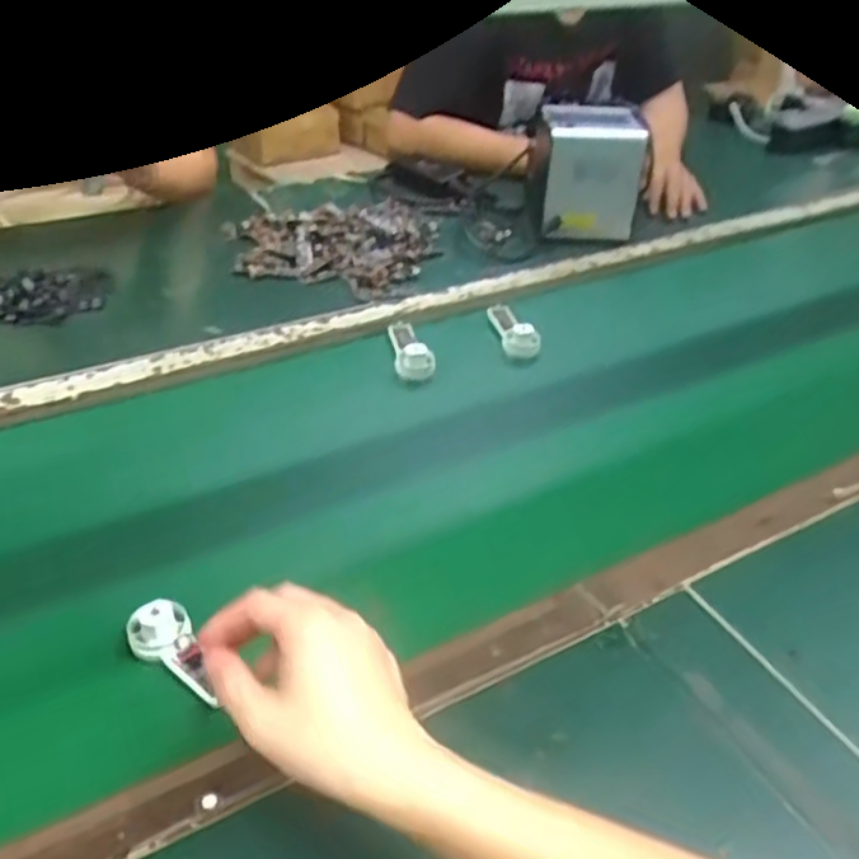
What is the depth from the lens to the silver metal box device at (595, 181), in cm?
107.9
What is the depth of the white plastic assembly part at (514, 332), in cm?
90.2
